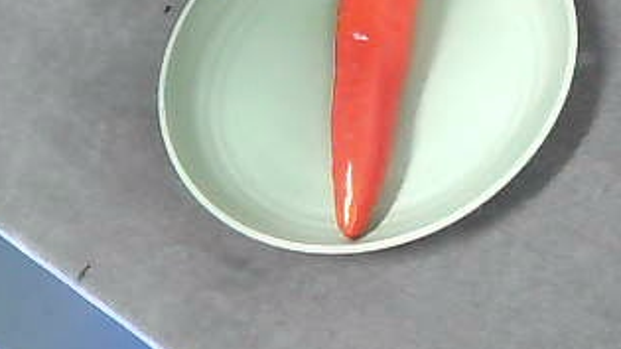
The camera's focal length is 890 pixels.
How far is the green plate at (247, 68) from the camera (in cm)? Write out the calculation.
True size ≈ 19.9 cm
Opposite edges: (160, 86), (575, 57)
Size in pixels = √((575 - 160)² + (86 - 57)²) = 416 px
Depth = focal length · true size / size in pixels = 890 · 19.9 / 416 = 42.6 cm
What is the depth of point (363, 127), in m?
0.394
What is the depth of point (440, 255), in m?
0.394
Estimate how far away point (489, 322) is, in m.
0.375
